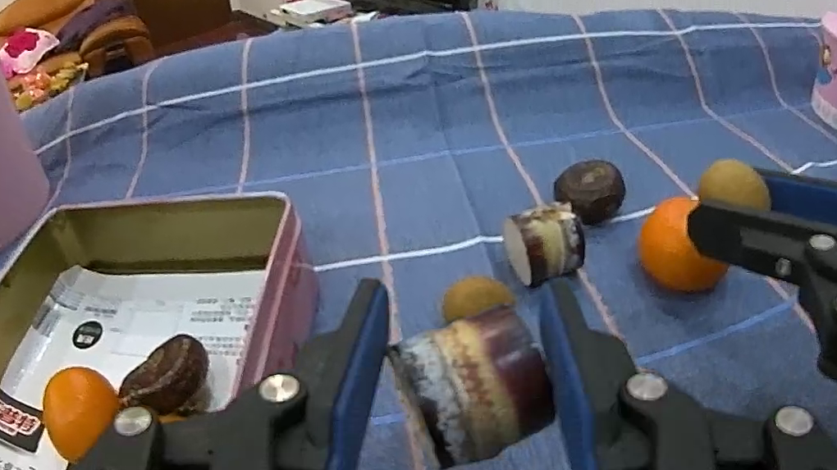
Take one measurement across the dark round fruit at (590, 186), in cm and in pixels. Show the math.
Real size ≈ 3.5 cm
Endpoints: (568, 168), (618, 209)
Size in pixels = √((618 − 568)² + (209 − 168)²) = 65 px
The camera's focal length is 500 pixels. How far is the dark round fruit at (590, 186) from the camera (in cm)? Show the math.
Depth = focal length × real size ÷ size in pixels = 500 × 3.5 ÷ 65 = 26.9 cm
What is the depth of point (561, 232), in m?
0.21
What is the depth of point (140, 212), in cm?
20.8
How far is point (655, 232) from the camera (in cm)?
21.0
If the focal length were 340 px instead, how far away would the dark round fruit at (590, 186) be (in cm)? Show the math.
Depth = focal length × real size ÷ size in pixels = 340 × 3.5 ÷ 65 = 18.3 cm
